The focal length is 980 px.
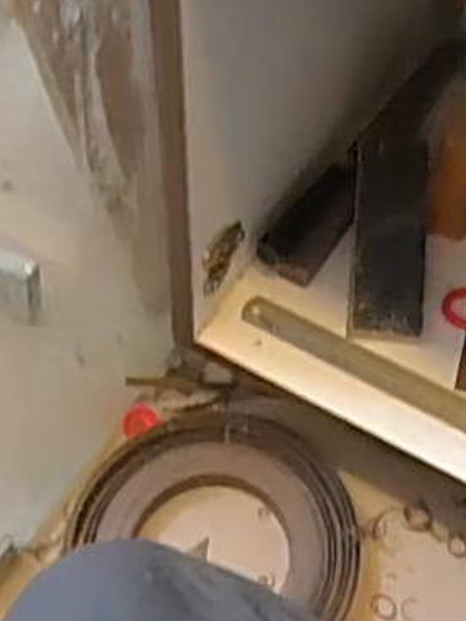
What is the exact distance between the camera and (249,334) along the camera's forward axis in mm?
779

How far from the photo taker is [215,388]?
897 mm

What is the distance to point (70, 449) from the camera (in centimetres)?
93.8

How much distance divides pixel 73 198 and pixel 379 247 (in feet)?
1.285

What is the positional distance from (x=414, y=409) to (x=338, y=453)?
0.151 m

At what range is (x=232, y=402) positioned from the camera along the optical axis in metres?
0.894

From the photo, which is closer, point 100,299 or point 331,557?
point 331,557

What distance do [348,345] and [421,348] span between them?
2.24 inches

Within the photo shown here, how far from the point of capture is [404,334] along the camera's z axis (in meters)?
0.764

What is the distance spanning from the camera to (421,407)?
0.743 metres

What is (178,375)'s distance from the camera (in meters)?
0.907

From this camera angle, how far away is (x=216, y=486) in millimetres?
837

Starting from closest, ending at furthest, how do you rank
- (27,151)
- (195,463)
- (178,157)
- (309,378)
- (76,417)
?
(178,157) < (309,378) < (195,463) < (76,417) < (27,151)

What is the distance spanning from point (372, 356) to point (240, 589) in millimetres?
256

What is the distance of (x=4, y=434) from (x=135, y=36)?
46.0cm

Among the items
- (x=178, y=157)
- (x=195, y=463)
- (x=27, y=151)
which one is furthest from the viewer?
(x=27, y=151)

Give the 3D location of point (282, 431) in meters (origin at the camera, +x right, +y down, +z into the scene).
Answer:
(0.044, 0.105, 0.861)

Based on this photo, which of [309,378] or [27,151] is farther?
[27,151]

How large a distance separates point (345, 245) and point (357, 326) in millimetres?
74

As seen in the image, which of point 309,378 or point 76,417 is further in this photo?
point 76,417

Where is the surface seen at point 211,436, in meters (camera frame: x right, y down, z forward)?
(-0.017, 0.107, 0.849)

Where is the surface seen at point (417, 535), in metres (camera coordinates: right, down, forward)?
(0.157, 0.190, 0.832)

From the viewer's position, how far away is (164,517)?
82.7 cm
